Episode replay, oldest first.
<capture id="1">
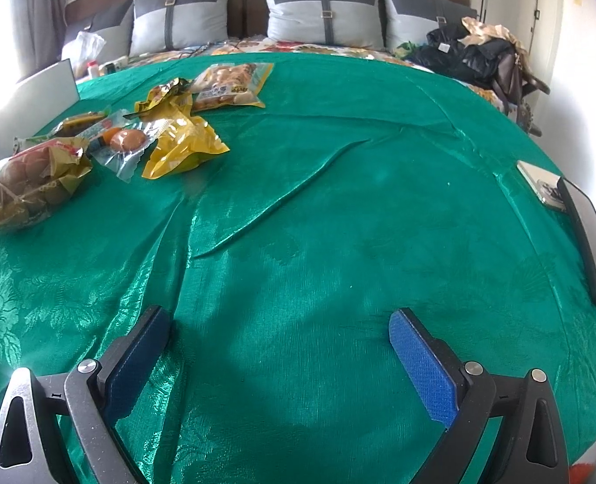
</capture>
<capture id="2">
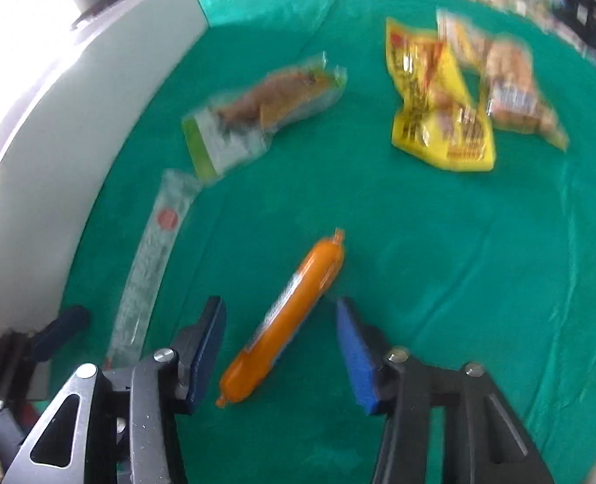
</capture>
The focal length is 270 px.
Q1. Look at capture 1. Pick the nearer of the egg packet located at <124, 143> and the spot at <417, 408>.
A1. Looks like the spot at <417, 408>.

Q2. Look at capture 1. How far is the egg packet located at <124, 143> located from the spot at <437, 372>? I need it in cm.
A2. Around 23.5 centimeters, point to point.

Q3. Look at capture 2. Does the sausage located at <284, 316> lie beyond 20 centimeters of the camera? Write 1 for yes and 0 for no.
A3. 0

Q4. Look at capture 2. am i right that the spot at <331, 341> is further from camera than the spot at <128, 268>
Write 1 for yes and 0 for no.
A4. 0

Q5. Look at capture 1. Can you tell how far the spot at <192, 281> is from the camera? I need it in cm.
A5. Close to 11.8 centimeters.

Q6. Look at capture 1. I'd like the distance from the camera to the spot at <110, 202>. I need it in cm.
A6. It's about 15.1 centimeters away.

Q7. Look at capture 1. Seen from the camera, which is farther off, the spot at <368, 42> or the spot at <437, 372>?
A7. Looks like the spot at <368, 42>.

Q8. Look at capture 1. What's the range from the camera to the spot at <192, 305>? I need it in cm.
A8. About 10.9 centimeters.

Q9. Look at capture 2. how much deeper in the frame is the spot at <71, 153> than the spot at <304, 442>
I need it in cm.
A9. Approximately 4.6 centimeters.

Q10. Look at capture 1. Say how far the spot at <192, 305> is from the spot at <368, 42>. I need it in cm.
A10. They're about 134.4 centimeters apart.

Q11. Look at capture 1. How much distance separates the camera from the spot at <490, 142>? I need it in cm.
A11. The spot at <490, 142> sits about 25.1 centimeters away.

